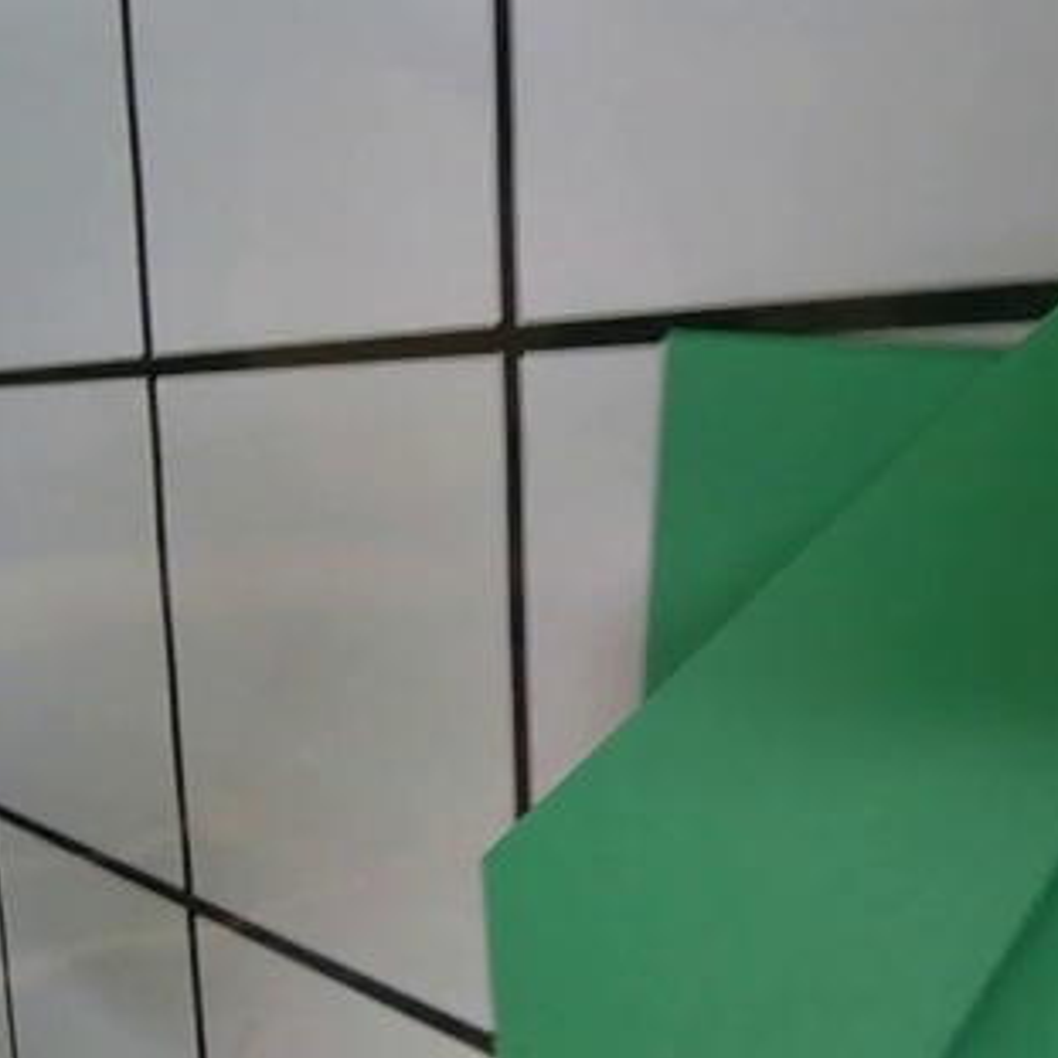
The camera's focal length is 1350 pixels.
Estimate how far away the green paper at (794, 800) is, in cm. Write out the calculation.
True size: about 4.3 cm
Edges: (643, 709), (1016, 934)
Size in the image = sqrt((1016 - 643)^2 + (934 - 709)^2) = 436 px
Distance = focal length * true size / size in the image = 1350 * 4.3 / 436 = 13.3 cm
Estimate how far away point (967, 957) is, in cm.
12.7
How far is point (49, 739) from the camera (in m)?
0.292
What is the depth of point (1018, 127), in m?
0.122
